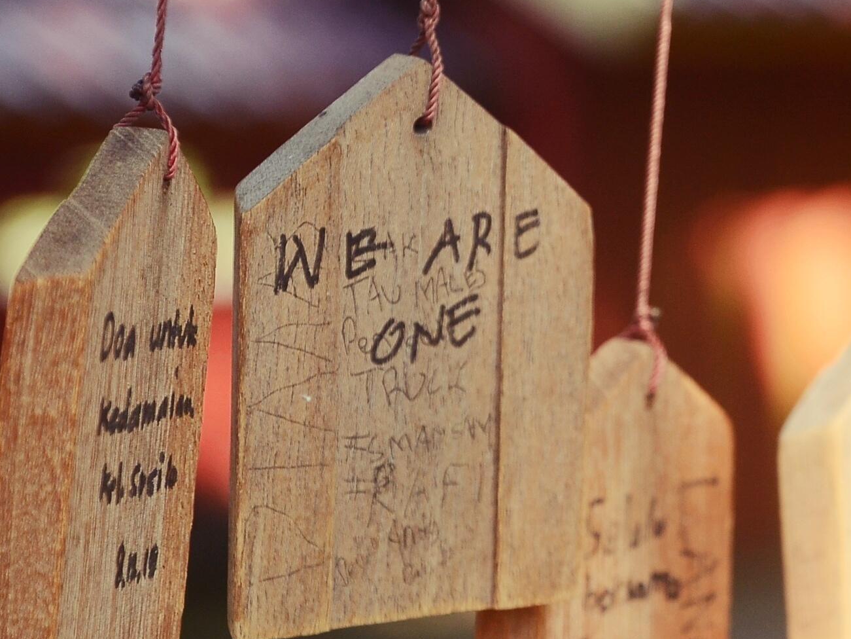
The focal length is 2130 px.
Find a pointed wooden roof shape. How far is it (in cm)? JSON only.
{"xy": [403, 366], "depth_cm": 37.4}
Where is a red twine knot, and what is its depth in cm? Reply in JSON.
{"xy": [157, 108], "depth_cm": 36.2}
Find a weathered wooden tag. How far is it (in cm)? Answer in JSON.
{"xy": [95, 447], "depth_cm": 34.6}
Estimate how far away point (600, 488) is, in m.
0.418
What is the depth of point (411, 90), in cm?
37.1
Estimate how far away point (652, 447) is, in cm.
42.4
